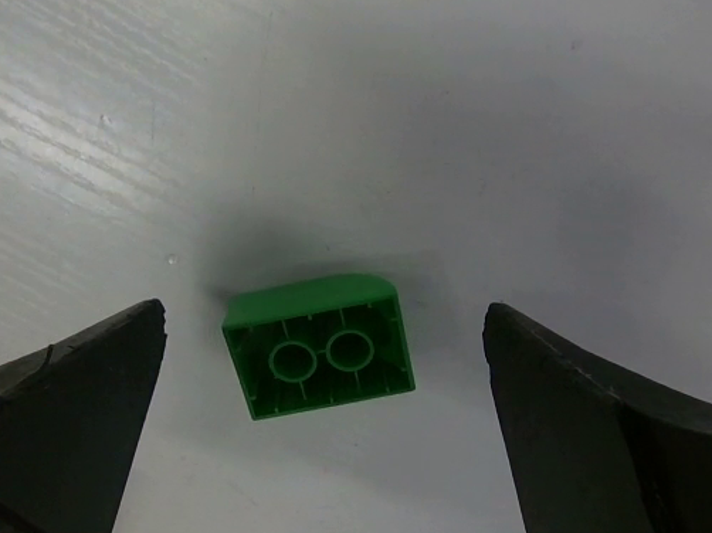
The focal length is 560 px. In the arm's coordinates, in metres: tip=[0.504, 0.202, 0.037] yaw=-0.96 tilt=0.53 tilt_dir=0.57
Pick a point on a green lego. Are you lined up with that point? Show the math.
Green lego: at (319, 365)
Going straight down, the gripper lands at: (321, 312)
Error right in the picture ~ -0.001 m
Error up in the picture ~ -0.019 m
Picture right, in the arm's axes = (cos(yaw), sin(yaw)) = (cos(-0.96), sin(-0.96)) = (0.574, -0.819)
Picture up, in the arm's axes = (-sin(yaw), cos(yaw)) = (0.819, 0.574)
Move = error right * picture right + error up * picture up = -0.001 * (0.574, -0.819) + (-0.019) * (0.819, 0.574) = (-0.016, -0.010) m
Goal = tip + move = (0.504, 0.202) + (-0.016, -0.010) = (0.488, 0.192) m
Length of the move = sqrt((-0.016)**2 + (-0.010)**2) = 0.019 m
Lined up (within 0.02 m)? 0.019 < 0.02, so yes
